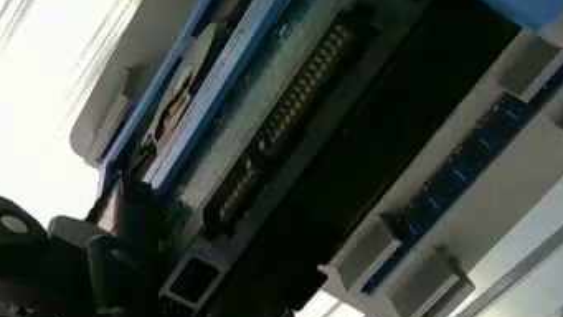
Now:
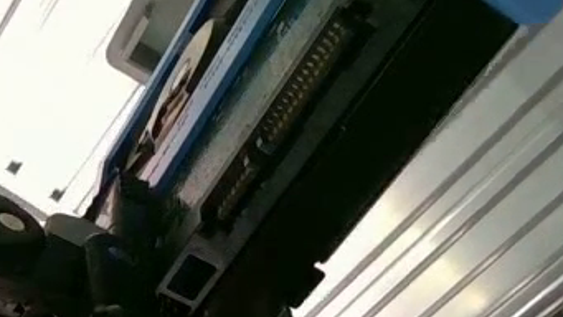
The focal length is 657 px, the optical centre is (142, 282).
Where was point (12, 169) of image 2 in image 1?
out of view
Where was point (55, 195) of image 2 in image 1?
out of view
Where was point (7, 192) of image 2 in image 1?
out of view
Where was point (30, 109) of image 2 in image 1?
out of view
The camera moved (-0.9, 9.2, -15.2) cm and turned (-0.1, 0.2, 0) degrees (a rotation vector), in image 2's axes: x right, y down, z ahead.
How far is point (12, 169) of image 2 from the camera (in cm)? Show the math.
In image 1: out of view, so can't triangulate
Estimated depth ~ 51.8 cm
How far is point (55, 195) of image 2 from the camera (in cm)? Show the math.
In image 1: out of view, so can't triangulate
Estimated depth ~ 52.5 cm
